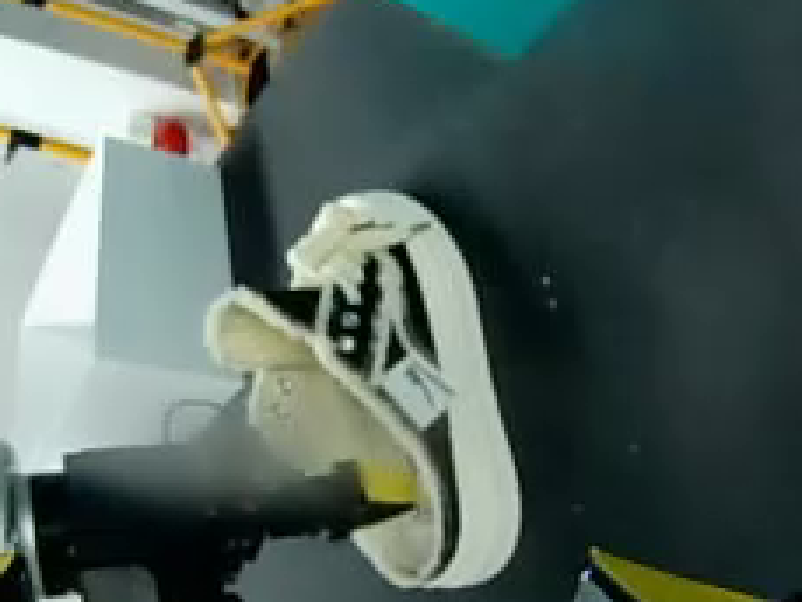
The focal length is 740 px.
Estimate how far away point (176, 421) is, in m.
0.693
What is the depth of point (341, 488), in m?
0.358
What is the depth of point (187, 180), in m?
0.786
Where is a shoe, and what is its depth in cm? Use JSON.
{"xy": [362, 355], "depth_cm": 37.2}
